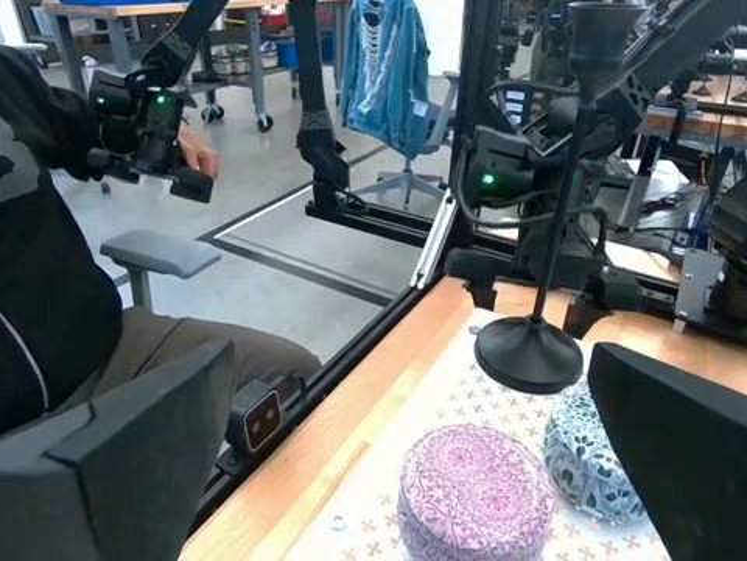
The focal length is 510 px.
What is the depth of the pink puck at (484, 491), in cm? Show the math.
Real span ≈ 6.1 cm
Opposite edges: (399, 491), (553, 491)
Span in the image = 553 - 399 = 154 px
Depth = focal length · real span / span in the image = 510 · 6.1 / 154 = 20.2 cm
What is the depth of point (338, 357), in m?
0.561
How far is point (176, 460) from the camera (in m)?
0.082
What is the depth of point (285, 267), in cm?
235.5
